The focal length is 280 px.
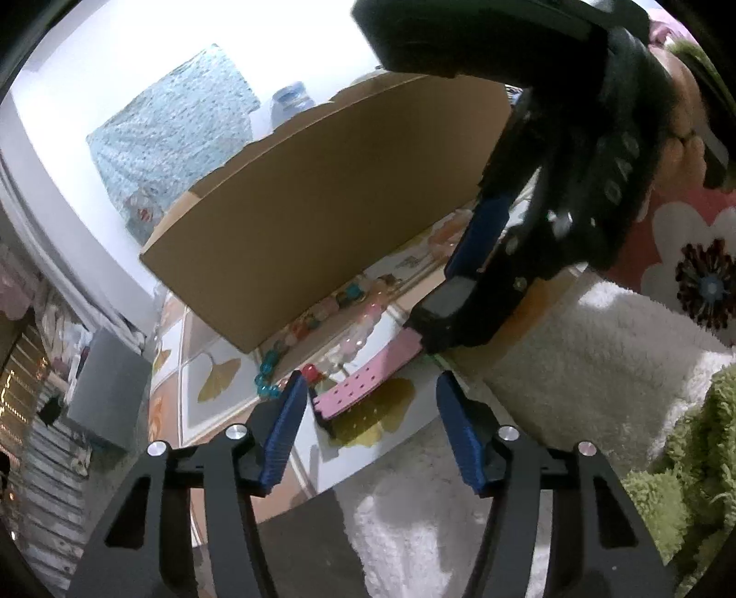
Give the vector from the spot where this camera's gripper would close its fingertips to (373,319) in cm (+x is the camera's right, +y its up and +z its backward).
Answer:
(0.4, 2.8, -5.1)

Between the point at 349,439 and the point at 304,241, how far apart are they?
12.8 cm

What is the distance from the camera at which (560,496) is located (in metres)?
0.05

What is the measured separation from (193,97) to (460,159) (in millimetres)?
2251

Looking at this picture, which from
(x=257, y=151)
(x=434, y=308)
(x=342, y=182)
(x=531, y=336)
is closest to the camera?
(x=434, y=308)

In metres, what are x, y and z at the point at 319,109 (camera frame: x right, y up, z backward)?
(-0.067, 0.274, -0.313)

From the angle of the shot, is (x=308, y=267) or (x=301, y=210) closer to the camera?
(x=301, y=210)

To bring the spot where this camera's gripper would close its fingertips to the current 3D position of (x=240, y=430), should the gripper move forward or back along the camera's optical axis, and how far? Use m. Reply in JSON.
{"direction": "back", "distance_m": 0.053}

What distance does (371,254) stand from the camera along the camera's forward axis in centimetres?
21.3

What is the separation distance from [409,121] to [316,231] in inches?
3.93

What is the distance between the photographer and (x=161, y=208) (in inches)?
63.44

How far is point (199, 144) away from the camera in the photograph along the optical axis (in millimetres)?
1562

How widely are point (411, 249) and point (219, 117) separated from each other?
2.22 m

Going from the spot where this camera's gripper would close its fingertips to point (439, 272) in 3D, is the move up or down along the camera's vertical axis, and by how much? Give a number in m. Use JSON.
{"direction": "up", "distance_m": 0.060}

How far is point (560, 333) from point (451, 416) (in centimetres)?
8.3

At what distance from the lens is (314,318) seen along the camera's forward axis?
20.6cm

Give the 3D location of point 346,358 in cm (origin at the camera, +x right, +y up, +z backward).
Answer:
(-1.3, -3.0, -17.1)

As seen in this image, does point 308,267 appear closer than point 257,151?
Yes

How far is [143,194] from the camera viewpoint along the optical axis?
1396 mm

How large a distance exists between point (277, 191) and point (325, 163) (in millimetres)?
34

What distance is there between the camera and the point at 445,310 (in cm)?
10.2

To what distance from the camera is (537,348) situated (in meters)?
0.13

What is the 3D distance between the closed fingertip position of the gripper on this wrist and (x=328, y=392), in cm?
3.3

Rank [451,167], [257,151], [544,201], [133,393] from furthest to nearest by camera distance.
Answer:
1. [133,393]
2. [257,151]
3. [451,167]
4. [544,201]

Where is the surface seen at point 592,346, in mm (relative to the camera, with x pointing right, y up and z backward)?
(118, -19, -114)

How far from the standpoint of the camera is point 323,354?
0.591 feet

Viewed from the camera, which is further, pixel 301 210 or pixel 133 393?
pixel 133 393
